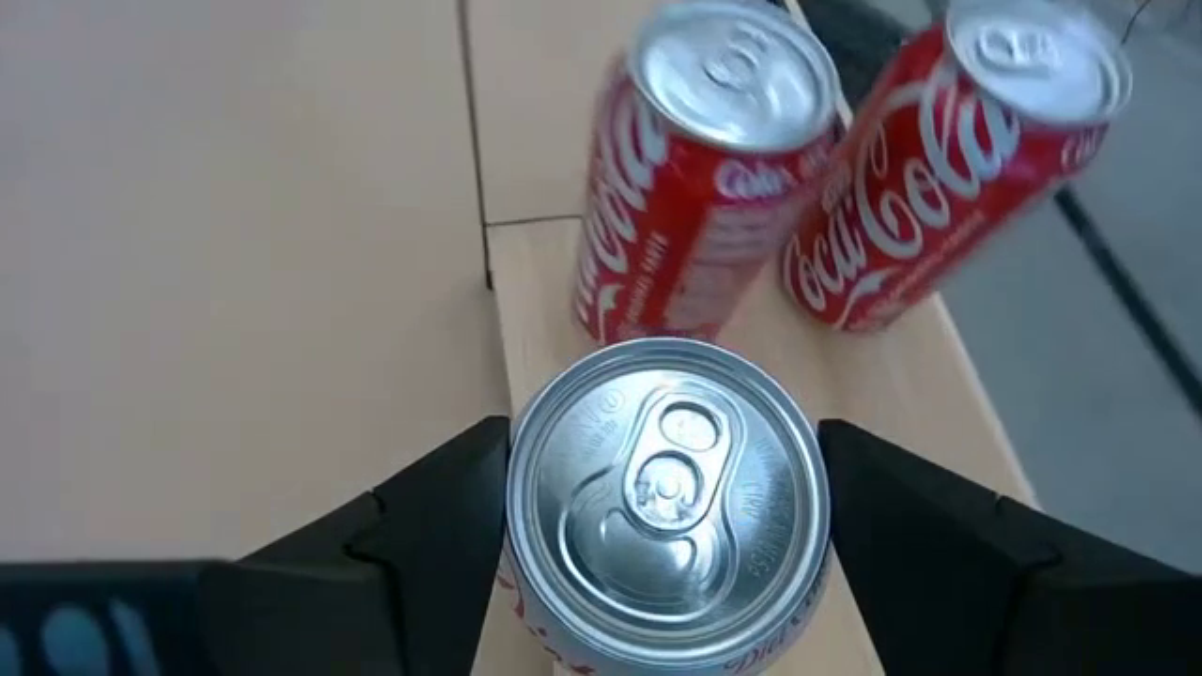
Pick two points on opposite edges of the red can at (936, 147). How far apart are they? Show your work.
Actual size ≈ 5.8 cm
Opposite edges: (881, 80), (999, 224)
Size in the image = √((999 − 881)² + (224 − 80)²) = 186 px
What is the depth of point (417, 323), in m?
0.297
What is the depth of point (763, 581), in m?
0.099
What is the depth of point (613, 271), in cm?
19.5
